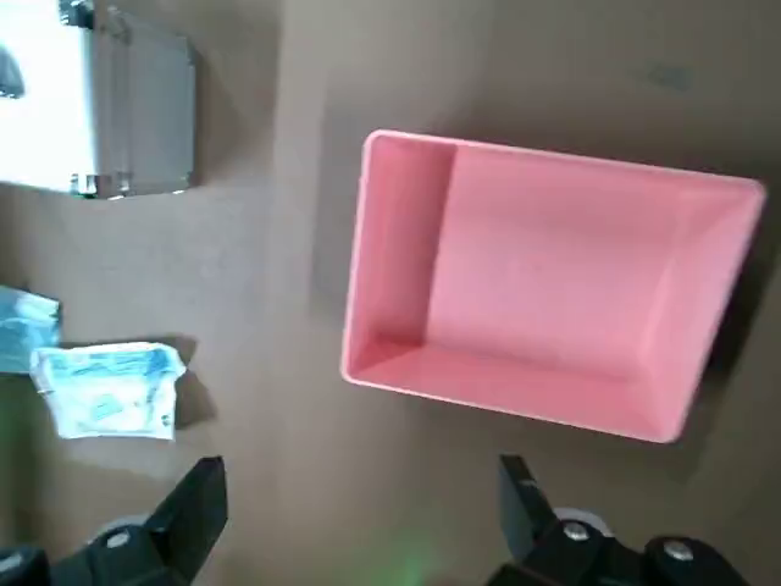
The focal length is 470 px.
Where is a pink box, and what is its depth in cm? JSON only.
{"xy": [532, 283], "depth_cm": 51.2}
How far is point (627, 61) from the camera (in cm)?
44.3
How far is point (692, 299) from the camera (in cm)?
43.8
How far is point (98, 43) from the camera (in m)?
0.379
